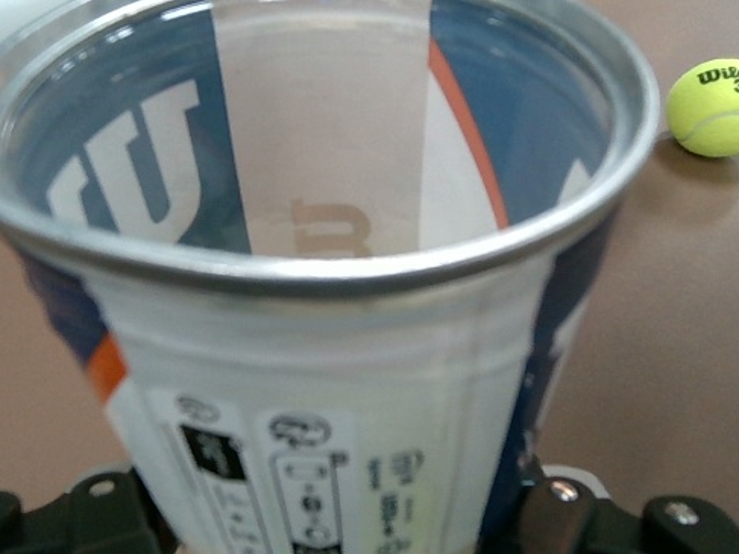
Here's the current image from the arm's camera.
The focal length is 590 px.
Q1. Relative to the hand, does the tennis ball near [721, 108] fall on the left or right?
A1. Right

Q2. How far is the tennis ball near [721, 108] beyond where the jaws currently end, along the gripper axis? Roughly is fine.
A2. 235mm

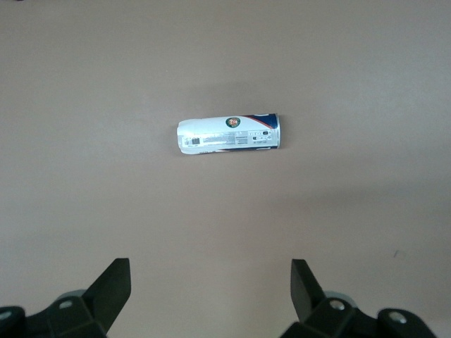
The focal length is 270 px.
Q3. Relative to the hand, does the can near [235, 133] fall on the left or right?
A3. Right

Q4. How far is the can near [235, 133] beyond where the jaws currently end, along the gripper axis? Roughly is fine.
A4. 399mm

